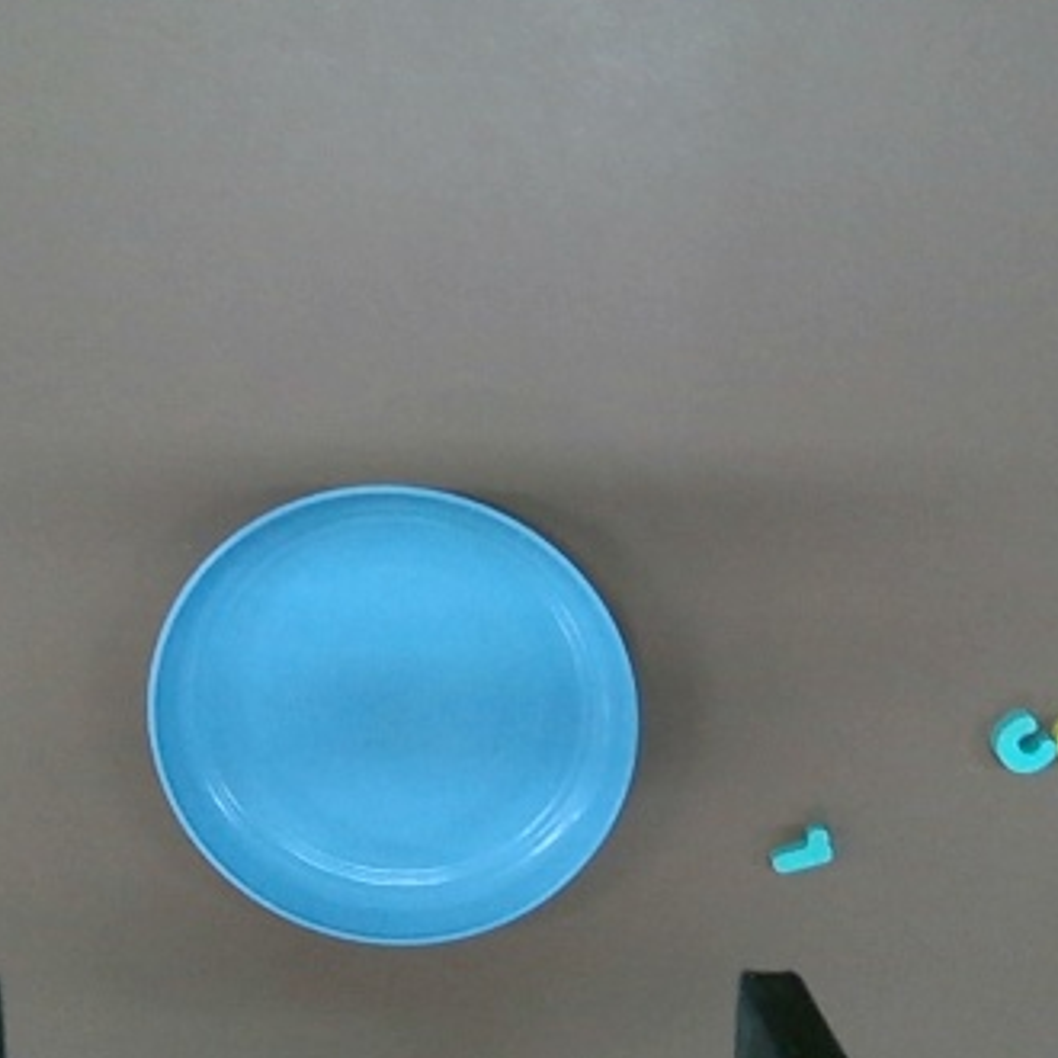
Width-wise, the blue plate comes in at 19.6 cm.
